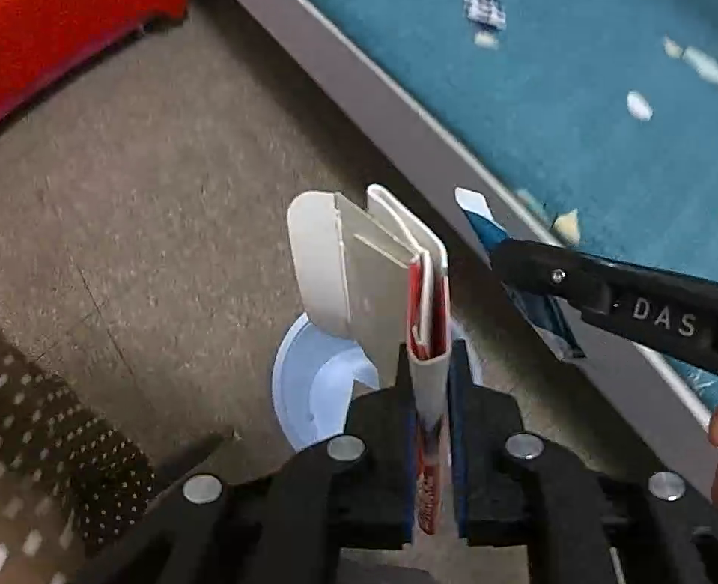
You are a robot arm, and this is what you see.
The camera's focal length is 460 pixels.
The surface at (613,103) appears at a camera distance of 48.6 centimetres.
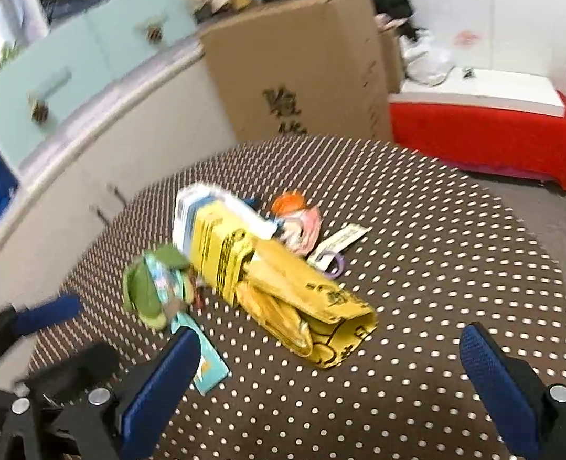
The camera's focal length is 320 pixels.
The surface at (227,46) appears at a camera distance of 81.3 centimetres.
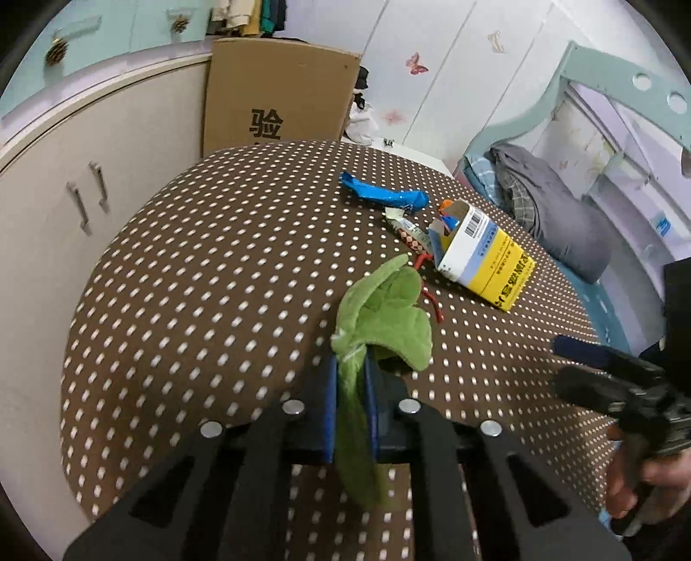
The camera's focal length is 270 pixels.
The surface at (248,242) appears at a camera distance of 17.4 centimetres.
